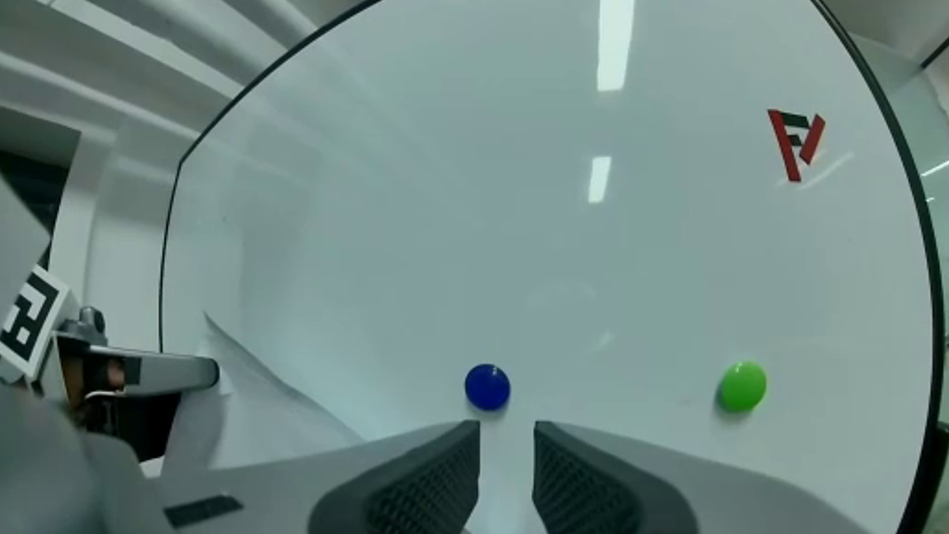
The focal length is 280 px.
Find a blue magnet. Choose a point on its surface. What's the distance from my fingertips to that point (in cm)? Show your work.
Where the fingertips would meet: pixel (485, 411), depth ~ 10.7 cm
Blue magnet: pixel (486, 388), depth ~ 16.4 cm
Ahead = object depth - fingertip depth = 16.4 - 10.7 = 5.7 cm
Right of the fingertips ~ -0.3 cm
Down from the fingertips ~ 1.4 cm
Distance = sqrt(ahead**2 + right**2 + down**2) = sqrt(5.7**2 + (-0.3)**2 + 1.4**2) = 5.9 cm
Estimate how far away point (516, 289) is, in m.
0.169
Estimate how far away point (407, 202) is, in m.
0.198
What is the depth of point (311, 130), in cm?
24.4
